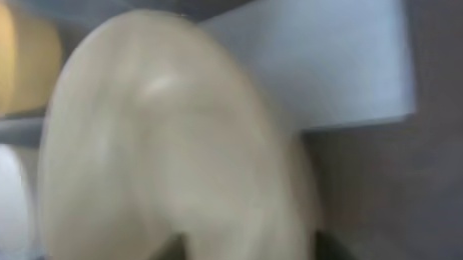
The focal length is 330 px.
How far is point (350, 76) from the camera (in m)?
0.150
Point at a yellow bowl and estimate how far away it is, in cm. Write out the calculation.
Position in the image: (17, 51)
Opposite edges: (17, 7), (17, 112)
Apparent size = 112 − 7 = 105 px
Real size ≈ 9.8 cm
Depth = focal length × real size ÷ apparent size = 330 × 9.8 ÷ 105 = 30.8 cm
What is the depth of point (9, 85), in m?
0.293
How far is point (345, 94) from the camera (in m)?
0.151
